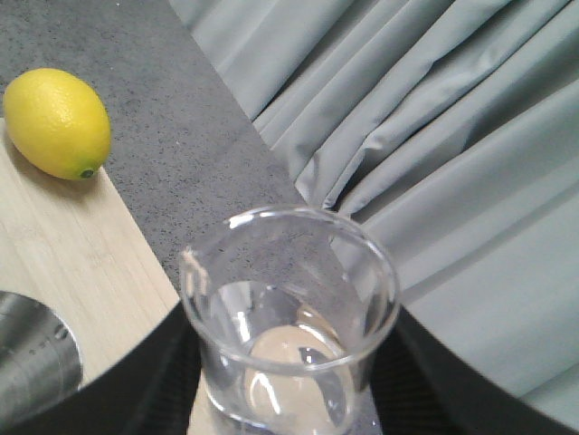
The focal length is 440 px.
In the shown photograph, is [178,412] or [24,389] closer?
[178,412]

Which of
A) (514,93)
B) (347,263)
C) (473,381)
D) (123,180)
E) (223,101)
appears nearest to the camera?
(473,381)

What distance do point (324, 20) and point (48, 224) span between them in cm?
46.8

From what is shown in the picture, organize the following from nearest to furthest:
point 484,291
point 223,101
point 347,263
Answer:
point 347,263 < point 484,291 < point 223,101

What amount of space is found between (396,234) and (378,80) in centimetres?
20.9

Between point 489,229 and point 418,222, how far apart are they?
87 millimetres

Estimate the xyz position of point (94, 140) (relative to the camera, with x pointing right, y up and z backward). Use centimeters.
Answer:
(-13.7, 4.7, -30.7)

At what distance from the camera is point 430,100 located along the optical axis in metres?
0.536

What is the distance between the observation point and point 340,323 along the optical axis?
0.414ft

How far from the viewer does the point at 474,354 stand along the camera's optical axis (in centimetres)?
55.7

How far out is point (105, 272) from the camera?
315mm

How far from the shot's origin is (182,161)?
495mm

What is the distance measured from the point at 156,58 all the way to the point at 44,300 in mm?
413

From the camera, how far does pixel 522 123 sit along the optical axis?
0.506 m

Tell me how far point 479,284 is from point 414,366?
0.548 meters

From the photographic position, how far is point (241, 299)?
120 millimetres

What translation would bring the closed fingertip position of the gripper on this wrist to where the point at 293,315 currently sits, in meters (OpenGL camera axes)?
(0.000, 0.000, -0.012)

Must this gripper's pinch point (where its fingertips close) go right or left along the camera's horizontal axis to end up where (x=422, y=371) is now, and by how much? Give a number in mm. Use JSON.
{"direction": "right", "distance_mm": 23}

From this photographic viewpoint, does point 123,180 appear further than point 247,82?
No

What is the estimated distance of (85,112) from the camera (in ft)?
0.999

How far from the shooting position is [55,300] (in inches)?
10.94

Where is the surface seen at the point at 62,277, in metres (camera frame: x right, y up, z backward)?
(-0.149, -0.045, -0.290)

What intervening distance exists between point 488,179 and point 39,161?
1.554 feet

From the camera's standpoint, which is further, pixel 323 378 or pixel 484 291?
pixel 484 291

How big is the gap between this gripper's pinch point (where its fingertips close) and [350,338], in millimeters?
19

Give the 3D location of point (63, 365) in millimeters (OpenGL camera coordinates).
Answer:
(-69, -48, -136)

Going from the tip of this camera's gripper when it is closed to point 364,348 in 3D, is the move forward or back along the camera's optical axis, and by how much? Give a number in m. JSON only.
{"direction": "back", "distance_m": 0.033}
